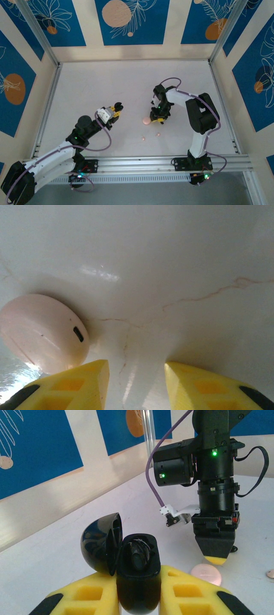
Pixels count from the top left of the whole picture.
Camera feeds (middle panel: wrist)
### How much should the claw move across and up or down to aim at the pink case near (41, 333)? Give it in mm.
For the TCP to aim directly at the pink case near (41, 333), the required in-plane correction is 44 mm to the left and 28 mm up.

